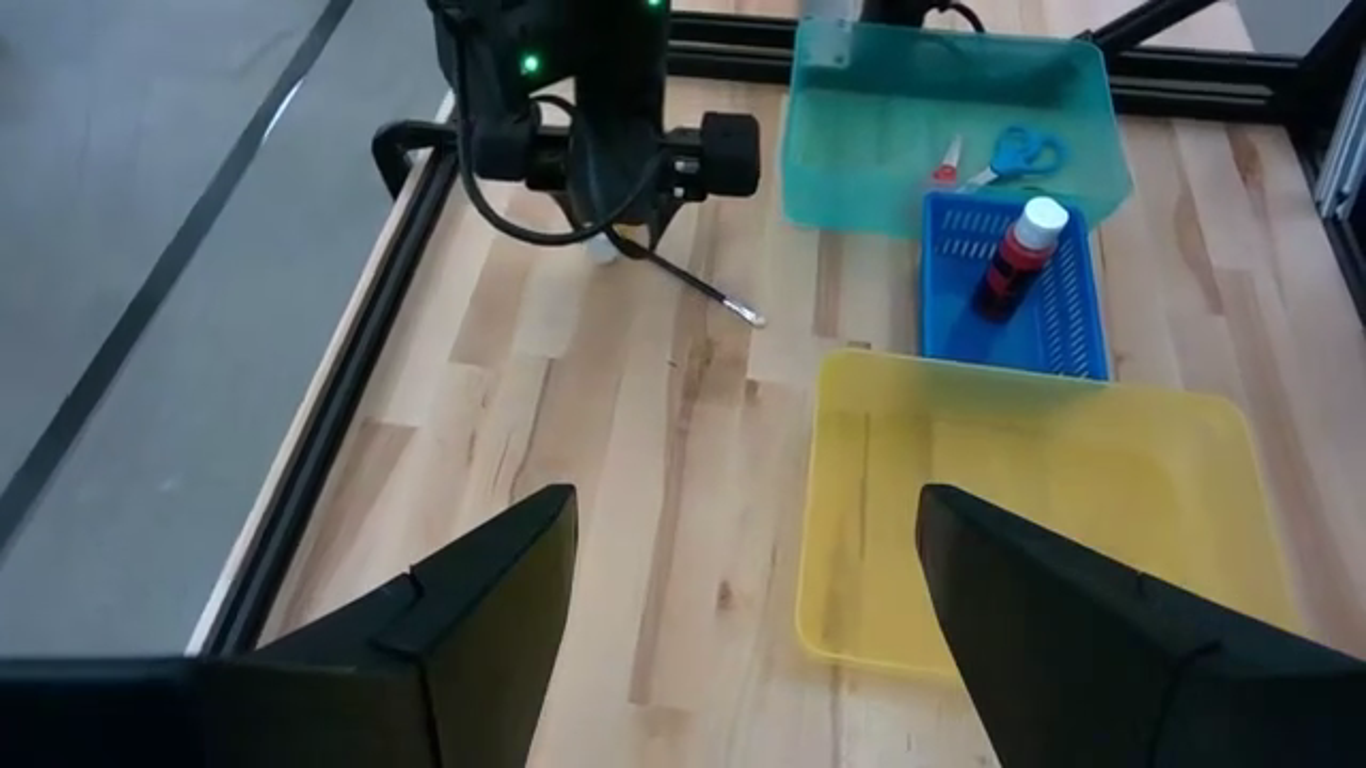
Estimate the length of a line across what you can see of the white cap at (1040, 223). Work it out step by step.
Actual span ≈ 3.4 cm
Opposite edges: (1028, 249), (1053, 199)
Apparent span = √((1053 - 1028)² + (249 - 199)²) = 56 px
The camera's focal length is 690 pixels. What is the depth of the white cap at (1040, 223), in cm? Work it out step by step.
Depth = focal length · actual span / apparent span = 690 · 3.4 / 56 = 41.9 cm
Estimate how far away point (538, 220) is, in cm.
57.6
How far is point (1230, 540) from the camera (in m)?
0.40
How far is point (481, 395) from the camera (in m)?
0.50
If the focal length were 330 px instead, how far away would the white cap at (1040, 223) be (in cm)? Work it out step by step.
Depth = focal length · actual span / apparent span = 330 · 3.4 / 56 = 20.0 cm
